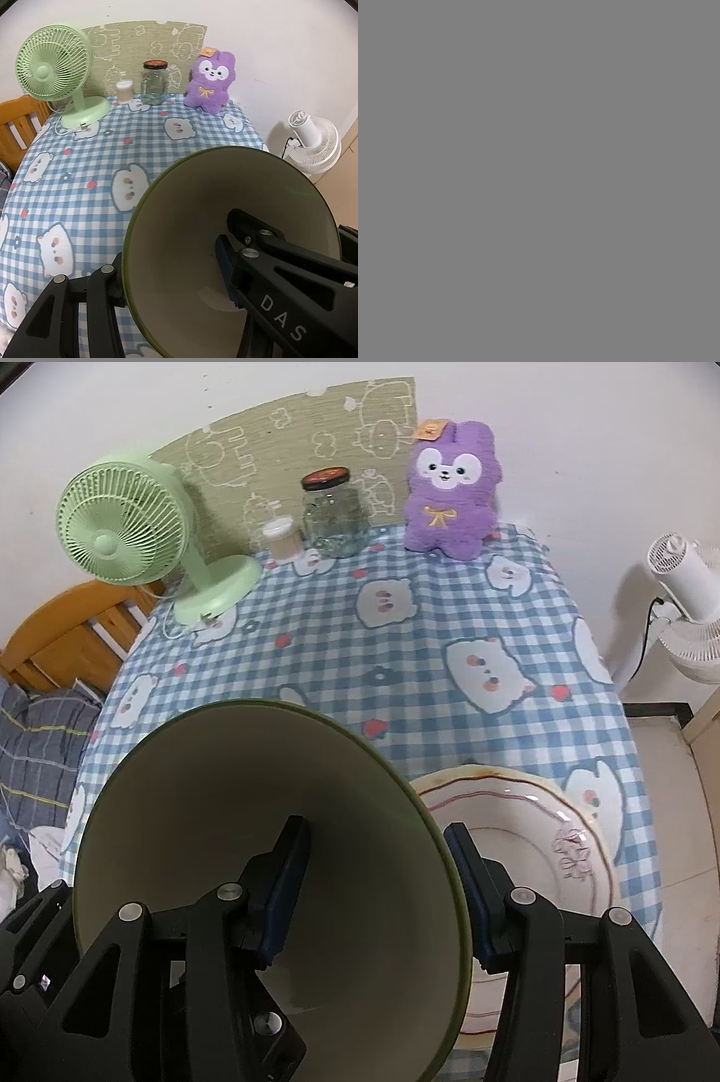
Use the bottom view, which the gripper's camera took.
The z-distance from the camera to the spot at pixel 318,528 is 17.3 in.
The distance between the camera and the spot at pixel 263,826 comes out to 4.7 in.
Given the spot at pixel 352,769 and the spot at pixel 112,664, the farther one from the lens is the spot at pixel 112,664.
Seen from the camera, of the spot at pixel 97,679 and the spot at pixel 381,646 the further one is the spot at pixel 97,679.
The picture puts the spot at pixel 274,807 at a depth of 4.6 in.
